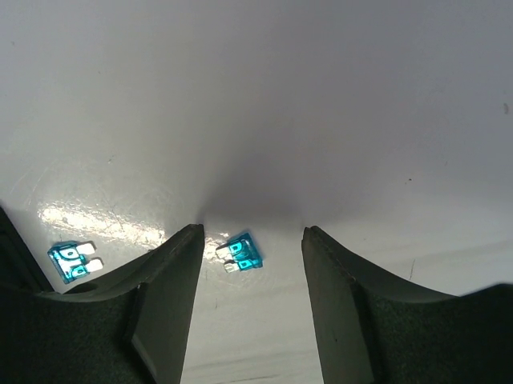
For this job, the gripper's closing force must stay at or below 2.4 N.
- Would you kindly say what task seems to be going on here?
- The gripper appears to be lining up to pick up a small blue piece with two pale prongs from the surface.
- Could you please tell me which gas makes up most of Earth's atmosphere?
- Nitrogen.
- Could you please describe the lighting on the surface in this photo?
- The lighting is uneven, with a bright glare on the left and a soft shadow between the fingers.
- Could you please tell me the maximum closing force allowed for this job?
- The maximum closing force allowed is 2.4 N.
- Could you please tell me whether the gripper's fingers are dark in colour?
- Yes, they are dark.
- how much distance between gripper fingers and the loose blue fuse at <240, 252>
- 0.5 inches
